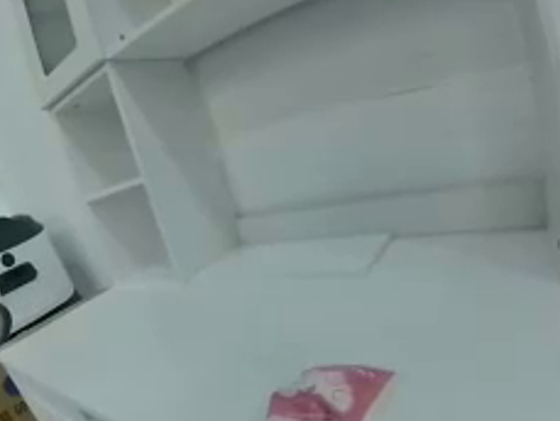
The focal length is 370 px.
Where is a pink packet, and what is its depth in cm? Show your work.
Position in the image: (328, 402)
Opposite edges: (271, 398), (370, 412)
Size in the image = √((370 - 271)² + (412 - 398)²) = 100 px
True size ≈ 8.9 cm
Distance = focal length · true size / size in the image = 370 · 8.9 / 100 = 32.9 cm
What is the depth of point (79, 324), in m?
0.79
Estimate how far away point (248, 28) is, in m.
0.73
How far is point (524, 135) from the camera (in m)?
0.52
